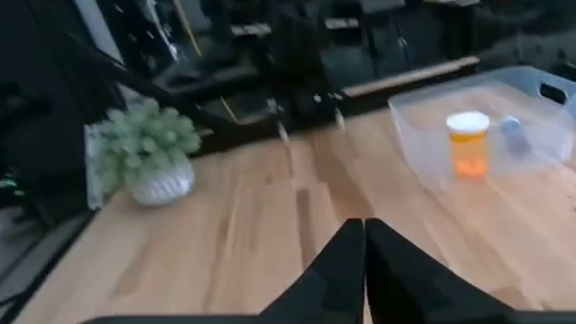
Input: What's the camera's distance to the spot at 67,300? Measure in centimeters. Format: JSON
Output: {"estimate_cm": 43.5}
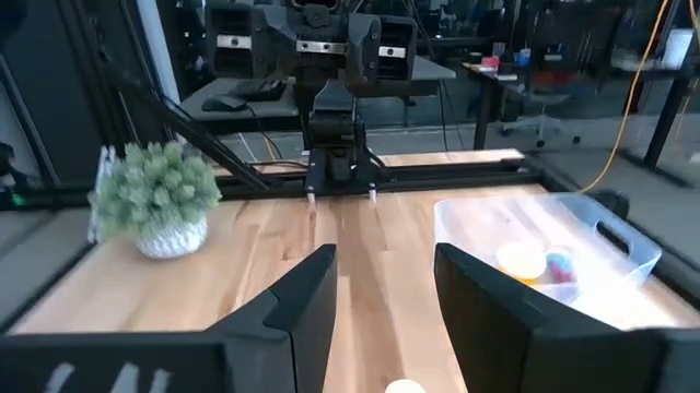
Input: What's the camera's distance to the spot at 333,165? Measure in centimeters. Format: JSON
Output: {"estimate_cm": 60.7}
